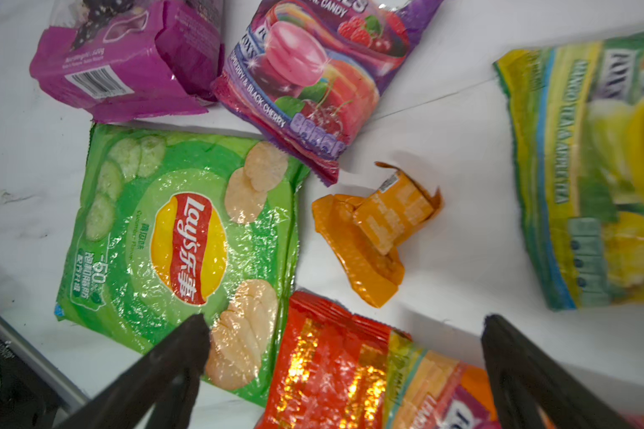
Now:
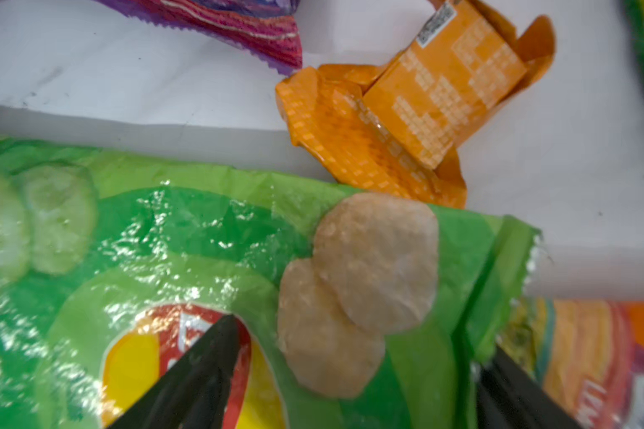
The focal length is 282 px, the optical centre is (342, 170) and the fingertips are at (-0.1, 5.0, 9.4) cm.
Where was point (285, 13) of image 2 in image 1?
[334, 159]
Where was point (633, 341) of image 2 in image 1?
[459, 382]
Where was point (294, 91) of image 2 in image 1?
[320, 206]
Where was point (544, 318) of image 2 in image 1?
[417, 356]
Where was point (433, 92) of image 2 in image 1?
[386, 215]
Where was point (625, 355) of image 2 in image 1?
[452, 388]
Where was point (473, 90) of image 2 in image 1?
[406, 216]
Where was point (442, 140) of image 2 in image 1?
[390, 240]
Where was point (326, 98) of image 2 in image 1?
[336, 210]
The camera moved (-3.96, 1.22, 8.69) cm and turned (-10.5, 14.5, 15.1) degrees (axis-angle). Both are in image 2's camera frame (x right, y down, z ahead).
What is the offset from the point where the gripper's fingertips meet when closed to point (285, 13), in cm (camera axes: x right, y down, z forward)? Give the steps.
Same point in image 1: (334, 159)
Lens distortion: small, but non-square pixels can throw off triangulation
Estimated depth: about 8.4 cm
Right of the camera: about -1.7 cm
Down from the camera: about -4.4 cm
From the fingertips = (right, down, depth) - fingertips = (-1.7, -4.4, 8.4) - (-0.1, 5.0, 9.4) = (-1.6, -9.4, -1.0) cm
Would closing now pinch that exact spot? no
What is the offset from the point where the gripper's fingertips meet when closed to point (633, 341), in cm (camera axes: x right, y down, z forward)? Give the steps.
Same point in image 1: (459, 382)
Lens distortion: small
Corrected for the turn = (459, 382) rotated by (10.5, -14.5, -15.1) degrees = (411, 276)
Parallax in x = 411 - 633 = -222 px
Pixels from centre = 411 - 342 = 69 px
Depth = (focal length * move right - pixels from centre * move ahead) / parallax = (282 * (-3.96) - 69 * 8.69) / (-222) = (-1116.72 - 599.61) / (-222) = -1716.33 / (-222) = 7.7 cm
Right of the camera: about 7.9 cm
Down from the camera: about 4.4 cm
From the fingertips = (right, down, depth) - fingertips = (7.9, 4.4, 7.7) - (-0.1, 5.0, 9.4) = (8.0, -0.6, -1.7) cm
Would closing now pinch that exact spot? no
